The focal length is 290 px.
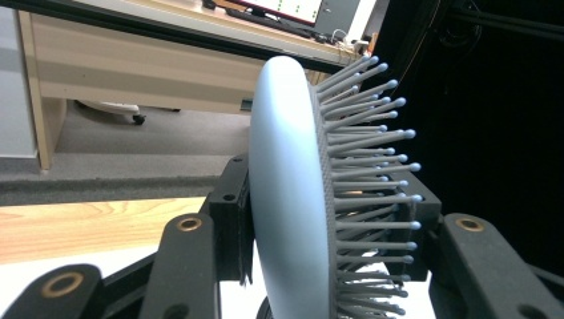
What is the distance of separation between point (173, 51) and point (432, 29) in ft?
3.474

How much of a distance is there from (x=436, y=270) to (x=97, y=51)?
1292 mm

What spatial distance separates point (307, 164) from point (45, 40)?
50.66 inches

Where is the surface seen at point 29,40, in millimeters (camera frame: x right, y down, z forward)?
(-843, -397, 956)

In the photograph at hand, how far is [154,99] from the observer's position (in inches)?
49.18

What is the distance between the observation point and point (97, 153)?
54.15 inches

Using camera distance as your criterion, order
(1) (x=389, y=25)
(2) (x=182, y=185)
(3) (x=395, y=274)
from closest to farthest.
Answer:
(3) (x=395, y=274)
(1) (x=389, y=25)
(2) (x=182, y=185)

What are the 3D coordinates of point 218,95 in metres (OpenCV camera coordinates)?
(-0.300, -0.303, 1.355)

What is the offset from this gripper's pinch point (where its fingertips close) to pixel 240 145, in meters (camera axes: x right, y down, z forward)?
(-0.284, -0.097, 1.743)

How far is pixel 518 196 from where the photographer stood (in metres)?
1.047

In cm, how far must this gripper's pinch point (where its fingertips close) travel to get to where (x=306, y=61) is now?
104.8

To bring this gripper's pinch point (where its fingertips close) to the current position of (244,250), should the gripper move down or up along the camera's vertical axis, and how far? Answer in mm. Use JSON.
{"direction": "down", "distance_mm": 18}

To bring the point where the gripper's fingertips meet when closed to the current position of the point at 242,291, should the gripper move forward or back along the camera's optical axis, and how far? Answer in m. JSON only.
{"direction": "forward", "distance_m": 0.163}

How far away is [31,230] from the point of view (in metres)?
0.289

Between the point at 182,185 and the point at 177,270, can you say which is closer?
the point at 177,270

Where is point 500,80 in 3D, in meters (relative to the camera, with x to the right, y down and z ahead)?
(0.832, -0.302, 1.092)

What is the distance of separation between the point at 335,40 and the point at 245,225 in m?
1.707

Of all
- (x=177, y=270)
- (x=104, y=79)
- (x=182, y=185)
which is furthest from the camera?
(x=182, y=185)

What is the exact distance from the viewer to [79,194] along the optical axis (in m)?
1.133

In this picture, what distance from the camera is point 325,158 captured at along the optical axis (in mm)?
75

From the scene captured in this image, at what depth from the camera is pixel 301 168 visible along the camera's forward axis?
69 millimetres

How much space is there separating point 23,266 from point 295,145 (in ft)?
0.953

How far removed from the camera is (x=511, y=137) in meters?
1.064

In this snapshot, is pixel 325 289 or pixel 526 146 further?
pixel 526 146

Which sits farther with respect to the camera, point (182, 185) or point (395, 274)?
point (182, 185)

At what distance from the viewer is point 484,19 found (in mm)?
1068

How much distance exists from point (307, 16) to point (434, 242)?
1736 millimetres
